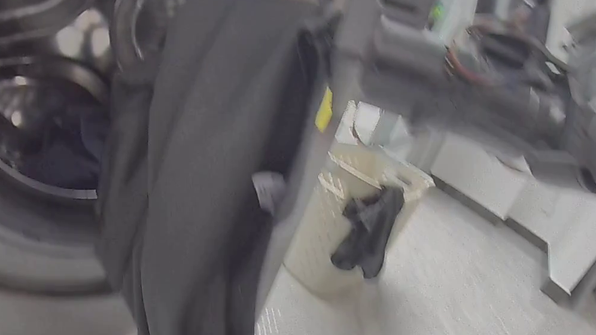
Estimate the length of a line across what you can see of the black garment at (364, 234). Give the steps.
Actual span ~ 17.0 cm
Edge pixels: (353, 268), (379, 190)
Apparent span = sqrt((379 - 353)**2 + (268 - 190)**2) = 82 px
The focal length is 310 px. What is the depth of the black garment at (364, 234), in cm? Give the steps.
Depth = focal length * actual span / apparent span = 310 * 17.0 / 82 = 64.3 cm
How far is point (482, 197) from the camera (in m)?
2.152
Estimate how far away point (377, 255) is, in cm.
63.1
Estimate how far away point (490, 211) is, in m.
2.130
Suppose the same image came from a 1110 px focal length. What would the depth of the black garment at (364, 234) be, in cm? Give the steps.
Depth = focal length * actual span / apparent span = 1110 * 17.0 / 82 = 230.1 cm
